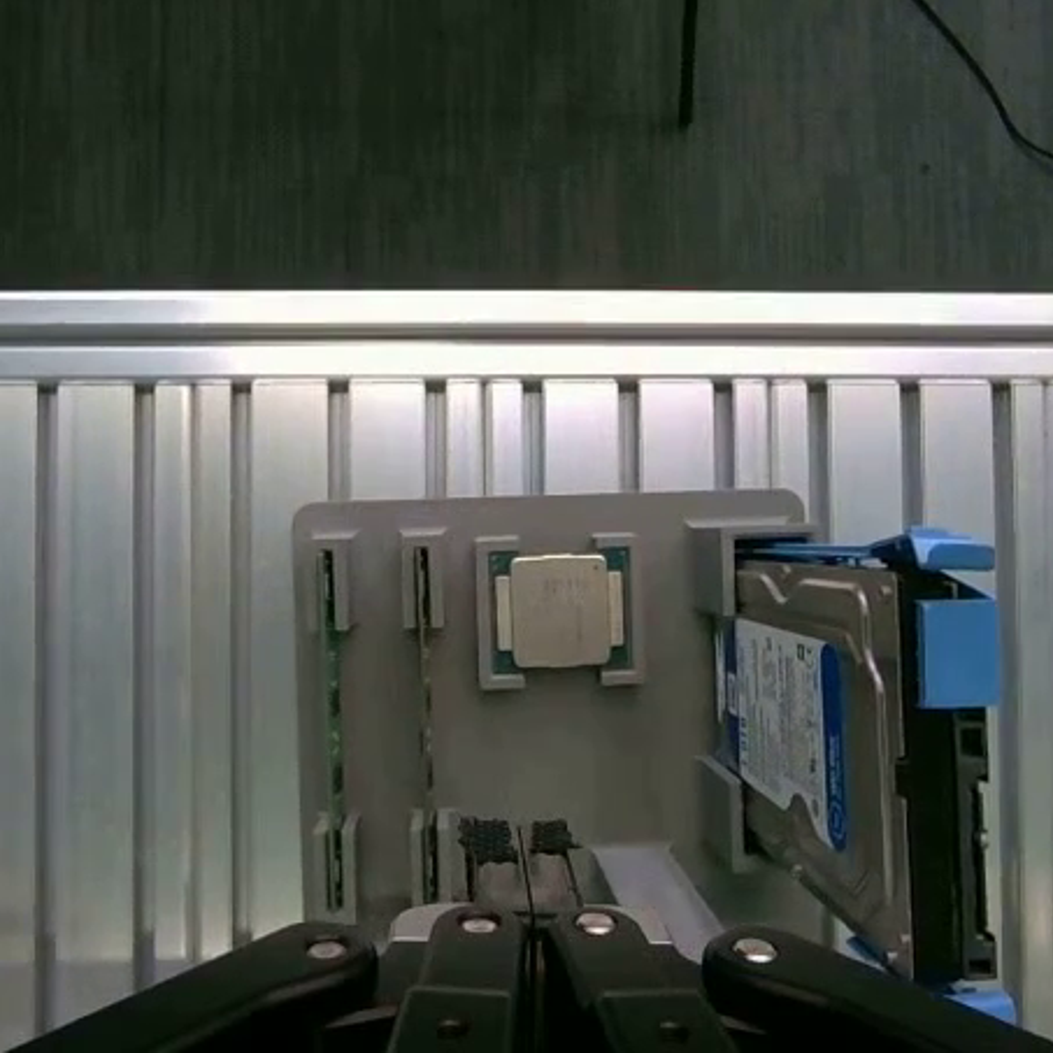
How wide does the hand have to open to take the square silver processor chip at (559, 589)? (Unit: millimeters) A rough figure will do. Don't use digits.
Answer: Thirty-nine millimetres.
The square silver processor chip at (559, 589) or the hard drive, which one's closer?
Answer: The hard drive.
